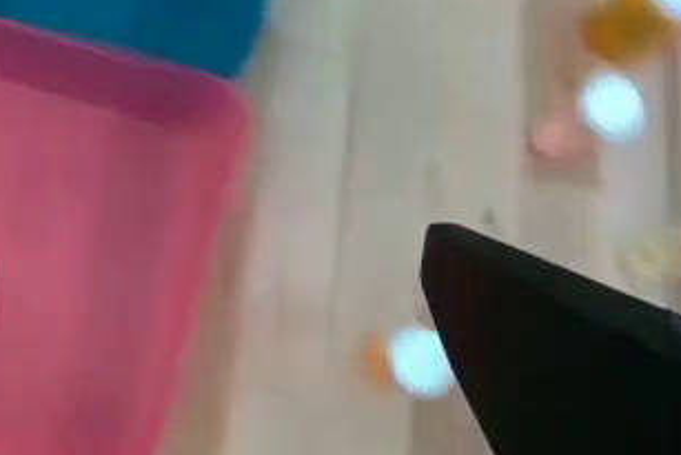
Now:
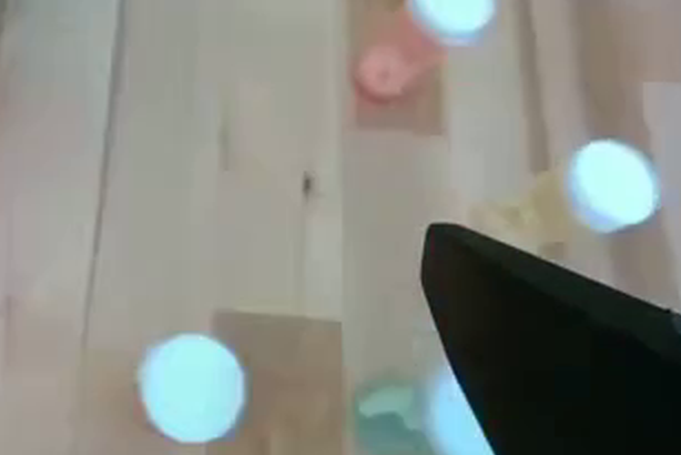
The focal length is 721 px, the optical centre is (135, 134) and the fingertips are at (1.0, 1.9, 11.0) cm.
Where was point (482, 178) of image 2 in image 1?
[627, 226]
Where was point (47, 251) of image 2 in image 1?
[304, 257]
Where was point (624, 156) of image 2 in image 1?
out of view
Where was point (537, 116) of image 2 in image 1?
[677, 176]
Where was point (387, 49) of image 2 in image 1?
[555, 121]
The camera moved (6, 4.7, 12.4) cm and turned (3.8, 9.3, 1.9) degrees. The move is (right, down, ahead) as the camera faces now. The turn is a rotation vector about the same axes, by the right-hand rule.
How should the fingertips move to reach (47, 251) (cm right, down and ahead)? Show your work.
Match in image 1: (304, 257)
Lens distortion: small
With the camera's turn undone = (304, 257) rotated by (-3.8, -9.3, -1.9) degrees = (190, 300)
Parallax in x = 190 - 47 = 143 px
Pixels from centre = 190 - 135 = 55 px
Depth = (focal length * move right - pixels from centre * move ahead) / parallax = (721 * 6 - 55 * 12.4) / 143 = (4326 - 682) / 143 = 3644 / 143 = 25.5 cm
Right of the camera = (x - centre x) * depth / focal length = (47 - 135) * 25.5 / 721 = -3.1 cm
Down from the camera = (y - centre y) * depth / focal length = (251 - 134) * 25.5 / 721 = 4.1 cm
From the fingertips = (right, down, depth) - fingertips = (-3.1, 4.1, 25.5) - (1.0, 1.9, 11.0) = (-4.1, 2.2, 14.5) cm
Between the fingers? no
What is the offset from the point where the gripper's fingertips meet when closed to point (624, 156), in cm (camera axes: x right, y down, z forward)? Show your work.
Match in image 1: out of view, so can't triangulate
Estimated depth: about 21.6 cm
Right of the camera: about 14.8 cm
Down from the camera: about 0.7 cm
From the fingertips = (right, down, depth) - fingertips = (14.8, 0.7, 21.6) - (1.0, 1.9, 11.0) = (13.8, -1.2, 10.6) cm
Between the fingers? no
